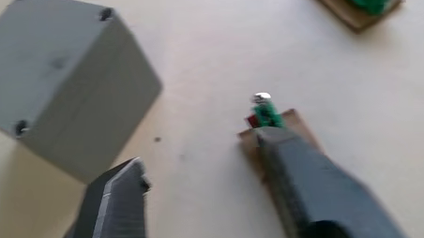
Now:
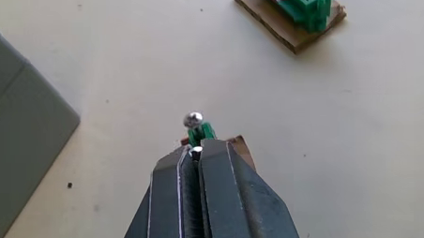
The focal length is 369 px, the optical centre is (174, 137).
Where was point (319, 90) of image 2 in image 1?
[377, 66]
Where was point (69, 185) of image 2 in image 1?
[157, 139]
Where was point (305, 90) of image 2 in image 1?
[364, 65]
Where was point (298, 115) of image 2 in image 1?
[358, 86]
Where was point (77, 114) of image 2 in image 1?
[162, 81]
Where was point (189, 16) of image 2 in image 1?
out of view
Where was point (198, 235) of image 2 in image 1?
on the gripper
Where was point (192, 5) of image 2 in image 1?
out of view
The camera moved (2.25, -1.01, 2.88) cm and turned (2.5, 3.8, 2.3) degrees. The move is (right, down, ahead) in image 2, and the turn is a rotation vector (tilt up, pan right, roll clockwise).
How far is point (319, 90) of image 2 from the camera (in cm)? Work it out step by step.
Same point in image 1: (377, 66)
Lens distortion: small
Without the rotation = (377, 66) rotated by (-2.5, -3.8, -2.3) degrees = (342, 77)
Disparity in x = 342 - 319 = 23 px
Pixels from centre = 342 - 174 = 168 px
Depth = (focal length · move right - pixels from centre · move ahead) / disparity = (369 · 2.25 - 168 · 2.88) / 23 = (830.25 - 483.84) / 23 = 346.41 / 23 = 15.1 cm
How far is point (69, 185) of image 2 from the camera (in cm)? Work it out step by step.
Same point in image 1: (157, 139)
Lens distortion: small
Without the rotation = (157, 139) rotated by (-2.5, -3.8, -2.3) degrees = (133, 156)
Disparity in x = 133 - 69 = 64 px
Pixels from centre = 133 - 174 = -41 px
Depth = (focal length · move right - pixels from centre · move ahead) / disparity = (369 · 2.25 - (-41) · 2.88) / 64 = (830.25 - (-118.08)) / 64 = 948.33 / 64 = 14.8 cm
